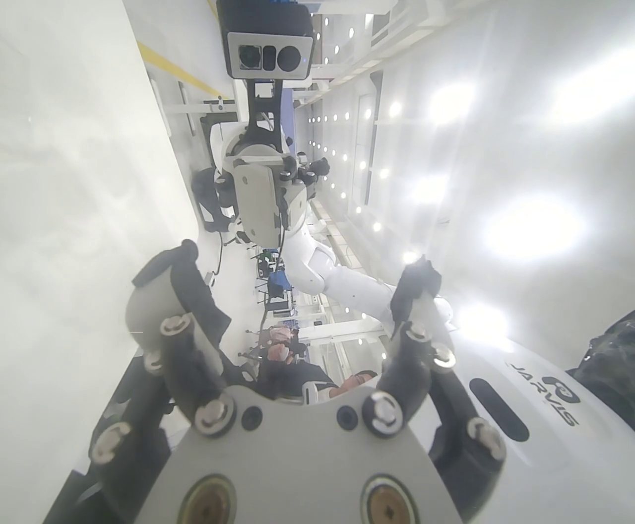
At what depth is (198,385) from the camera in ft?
0.23

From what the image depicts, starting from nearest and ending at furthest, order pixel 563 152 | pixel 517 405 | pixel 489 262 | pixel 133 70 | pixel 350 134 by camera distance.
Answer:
pixel 517 405
pixel 133 70
pixel 563 152
pixel 489 262
pixel 350 134

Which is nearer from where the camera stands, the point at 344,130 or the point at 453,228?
the point at 453,228

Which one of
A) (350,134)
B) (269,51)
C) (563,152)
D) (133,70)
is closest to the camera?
(269,51)

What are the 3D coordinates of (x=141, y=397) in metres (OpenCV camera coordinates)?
(-0.056, 0.046, 0.075)

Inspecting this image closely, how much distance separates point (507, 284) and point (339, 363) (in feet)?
13.02

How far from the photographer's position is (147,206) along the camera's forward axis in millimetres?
391

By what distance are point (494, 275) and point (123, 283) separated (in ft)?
12.09

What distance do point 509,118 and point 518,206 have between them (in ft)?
3.05

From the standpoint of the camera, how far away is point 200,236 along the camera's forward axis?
2.32m

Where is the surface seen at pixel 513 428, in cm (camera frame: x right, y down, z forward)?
(22.1, 17.8, 23.4)

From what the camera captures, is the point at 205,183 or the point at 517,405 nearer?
the point at 517,405

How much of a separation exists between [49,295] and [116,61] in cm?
38.2

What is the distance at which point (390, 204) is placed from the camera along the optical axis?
5188mm

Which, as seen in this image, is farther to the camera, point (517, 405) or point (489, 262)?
point (489, 262)

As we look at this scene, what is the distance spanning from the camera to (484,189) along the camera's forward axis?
2770 mm

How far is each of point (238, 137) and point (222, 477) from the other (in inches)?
10.50

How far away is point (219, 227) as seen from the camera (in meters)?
2.39

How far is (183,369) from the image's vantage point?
0.07 metres

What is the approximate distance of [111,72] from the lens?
337mm

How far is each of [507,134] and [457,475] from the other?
3.46 meters

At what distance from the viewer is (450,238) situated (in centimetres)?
356.7

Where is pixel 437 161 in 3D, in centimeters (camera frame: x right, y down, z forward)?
(217.1, -162.4, 362.4)
